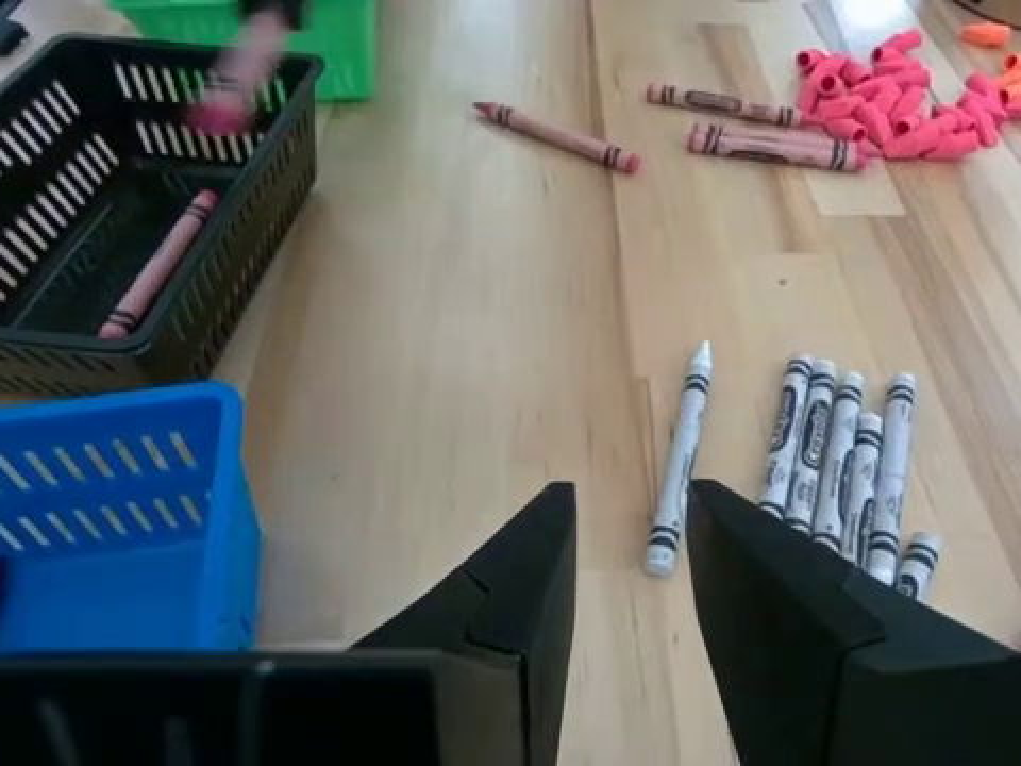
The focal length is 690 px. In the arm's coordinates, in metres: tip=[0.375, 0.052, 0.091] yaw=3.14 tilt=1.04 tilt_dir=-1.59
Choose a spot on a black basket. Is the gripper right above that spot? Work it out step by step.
Black basket: pixel (47, 194)
Spot straight below the gripper: (599, 687)
Gap right in the image ≈ -0.216 m
Gap up in the image ≈ 0.174 m
Image right, in the arm's axes = (cos(yaw), sin(yaw)) = (cos(3.14), sin(3.14)) = (-1.000, 0.002)
Image up, in the arm's axes = (-sin(yaw), cos(yaw)) = (-0.002, -1.000)
Move = gap right × image right + gap up × image up = -0.216 × (-1.000, 0.002) + 0.174 × (-0.002, -1.000) = (0.216, -0.174) m
Goal = tip + move = (0.375, 0.052) + (0.216, -0.174) = (0.591, -0.122) m
Distance to move = √(0.216² + (-0.174)²) = 0.277 m
Lined up (within 0.02 m)? 0.277 ≥ 0.02, so no
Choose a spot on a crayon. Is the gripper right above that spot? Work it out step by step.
Crayon: pixel (694, 396)
Spot straight below the gripper: (599, 687)
Gap right in the image ≈ 0.034 m
Gap up in the image ≈ 0.095 m
Image right, in the arm's axes = (cos(yaw), sin(yaw)) = (cos(3.14), sin(3.14)) = (-1.000, 0.002)
Image up, in the arm's axes = (-sin(yaw), cos(yaw)) = (-0.002, -1.000)
Move = gap right × image right + gap up × image up = 0.034 × (-1.000, 0.002) + 0.095 × (-0.002, -1.000) = (-0.034, -0.095) m
Goal = tip + move = (0.375, 0.052) + (-0.034, -0.095) = (0.341, -0.043) m
Distance to move = √((-0.034)² + (-0.095)²) = 0.101 m
Lined up (within 0.02 m)? 0.101 ≥ 0.02, so no
